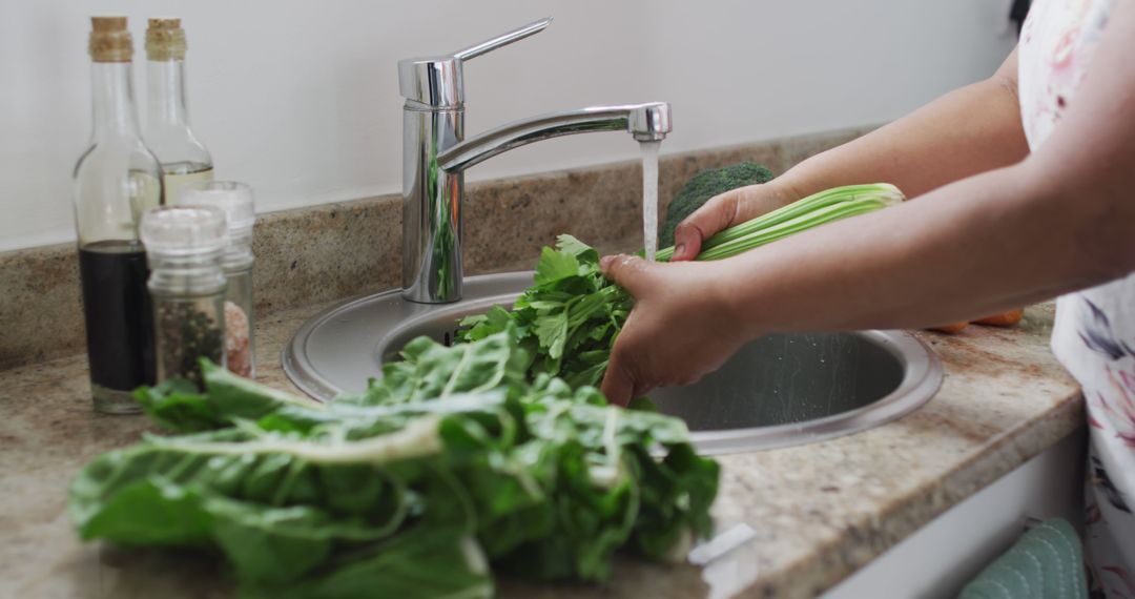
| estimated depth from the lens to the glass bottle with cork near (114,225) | 104 cm |
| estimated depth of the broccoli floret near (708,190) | 142 cm |
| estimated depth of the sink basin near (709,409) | 135 cm |
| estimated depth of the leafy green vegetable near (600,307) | 120 cm |
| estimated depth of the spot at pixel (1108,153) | 94 cm |
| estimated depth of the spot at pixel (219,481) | 86 cm |
